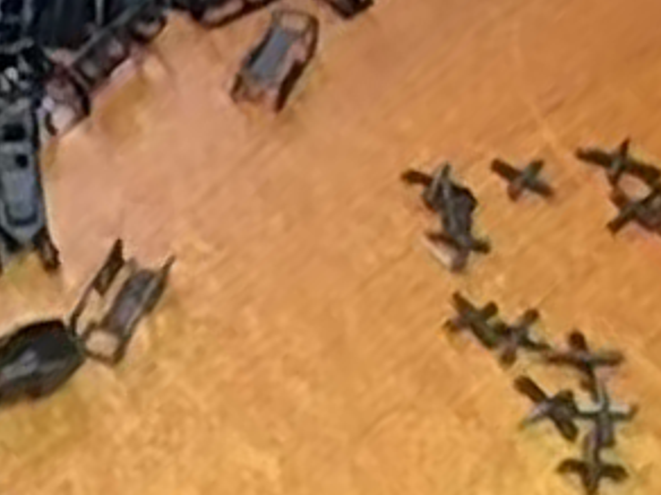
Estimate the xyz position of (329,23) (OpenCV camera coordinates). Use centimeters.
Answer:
(0.0, -8.2, 58.0)

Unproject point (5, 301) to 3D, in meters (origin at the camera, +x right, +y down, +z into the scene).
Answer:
(-0.100, 0.017, 0.485)

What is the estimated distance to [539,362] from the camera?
48.7 centimetres

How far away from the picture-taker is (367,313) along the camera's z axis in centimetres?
49.5

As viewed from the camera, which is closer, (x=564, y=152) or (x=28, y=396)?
(x=28, y=396)

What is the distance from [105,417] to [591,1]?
0.859 ft

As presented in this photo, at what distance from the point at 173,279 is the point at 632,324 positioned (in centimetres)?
14.4

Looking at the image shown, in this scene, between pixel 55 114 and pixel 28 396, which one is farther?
pixel 55 114

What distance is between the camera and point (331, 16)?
58.2 centimetres

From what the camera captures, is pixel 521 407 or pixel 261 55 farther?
pixel 261 55

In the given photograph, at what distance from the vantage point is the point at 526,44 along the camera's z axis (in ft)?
1.93

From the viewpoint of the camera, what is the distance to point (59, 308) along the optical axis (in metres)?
0.49

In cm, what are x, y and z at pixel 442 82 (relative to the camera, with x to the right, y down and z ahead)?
(4.0, -5.9, 56.9)

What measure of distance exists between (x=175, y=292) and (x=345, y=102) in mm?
106

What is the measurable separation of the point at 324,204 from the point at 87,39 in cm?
10.5

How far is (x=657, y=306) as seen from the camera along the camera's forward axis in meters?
0.51

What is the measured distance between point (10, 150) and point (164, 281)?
0.07m

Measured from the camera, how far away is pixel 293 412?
46.9 centimetres

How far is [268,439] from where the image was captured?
462mm

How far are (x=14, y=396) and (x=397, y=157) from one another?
0.16m

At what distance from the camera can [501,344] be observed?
1.610 ft
